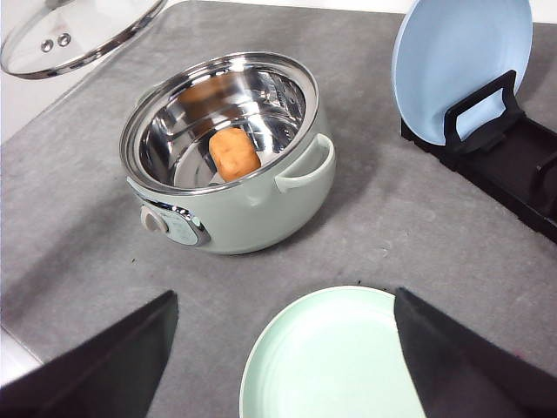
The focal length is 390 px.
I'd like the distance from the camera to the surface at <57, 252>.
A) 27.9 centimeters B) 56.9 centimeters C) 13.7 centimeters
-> B
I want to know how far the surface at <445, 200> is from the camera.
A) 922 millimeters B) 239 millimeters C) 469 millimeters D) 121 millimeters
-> C
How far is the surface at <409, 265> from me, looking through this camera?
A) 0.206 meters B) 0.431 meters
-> B
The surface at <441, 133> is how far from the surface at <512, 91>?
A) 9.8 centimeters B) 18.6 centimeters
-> A
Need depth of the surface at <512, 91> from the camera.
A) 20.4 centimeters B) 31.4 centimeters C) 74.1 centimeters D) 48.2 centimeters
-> D
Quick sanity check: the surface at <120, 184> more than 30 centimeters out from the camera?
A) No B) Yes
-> B
